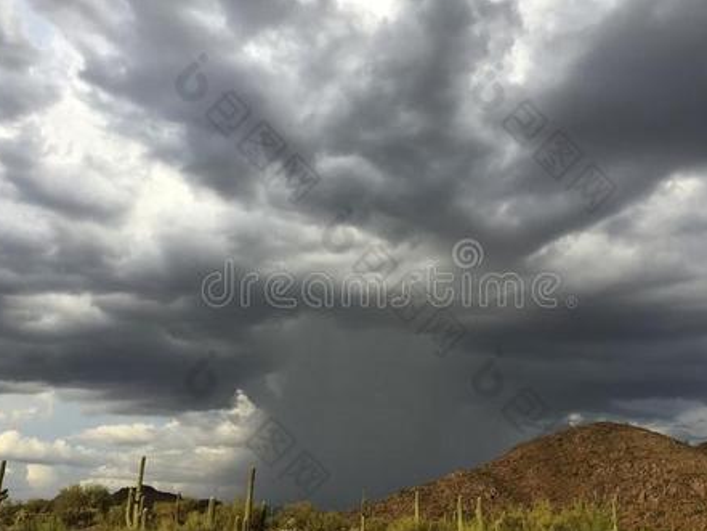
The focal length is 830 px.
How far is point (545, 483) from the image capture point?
65865mm

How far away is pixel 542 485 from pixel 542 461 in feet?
17.7

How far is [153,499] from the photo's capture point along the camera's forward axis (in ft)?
170

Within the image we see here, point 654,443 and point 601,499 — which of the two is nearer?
point 601,499

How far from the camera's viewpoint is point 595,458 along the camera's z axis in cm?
6971

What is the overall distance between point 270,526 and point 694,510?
3367 centimetres

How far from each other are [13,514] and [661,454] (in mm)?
51068

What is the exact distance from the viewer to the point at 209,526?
27463 millimetres

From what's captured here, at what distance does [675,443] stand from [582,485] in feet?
46.9

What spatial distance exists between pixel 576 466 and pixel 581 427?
9.71m

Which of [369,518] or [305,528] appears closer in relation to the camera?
[305,528]

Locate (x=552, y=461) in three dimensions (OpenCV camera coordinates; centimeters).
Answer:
(1719, 1692, 7055)

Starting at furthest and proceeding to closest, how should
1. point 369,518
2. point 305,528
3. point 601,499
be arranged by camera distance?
1. point 601,499
2. point 369,518
3. point 305,528

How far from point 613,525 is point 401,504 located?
29078 millimetres

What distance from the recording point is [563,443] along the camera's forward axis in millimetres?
74350

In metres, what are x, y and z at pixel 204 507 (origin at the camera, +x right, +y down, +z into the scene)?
(-7.48, 12.20, 41.83)

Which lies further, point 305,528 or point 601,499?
point 601,499

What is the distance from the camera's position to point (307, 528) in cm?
3741

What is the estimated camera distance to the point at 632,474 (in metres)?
65.4

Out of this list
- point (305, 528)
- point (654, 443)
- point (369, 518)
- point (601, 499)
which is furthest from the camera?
point (654, 443)

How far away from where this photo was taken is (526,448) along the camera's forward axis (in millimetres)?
74742

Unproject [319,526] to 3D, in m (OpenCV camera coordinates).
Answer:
(-1.53, 12.00, 37.88)

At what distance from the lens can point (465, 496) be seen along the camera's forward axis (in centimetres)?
6177
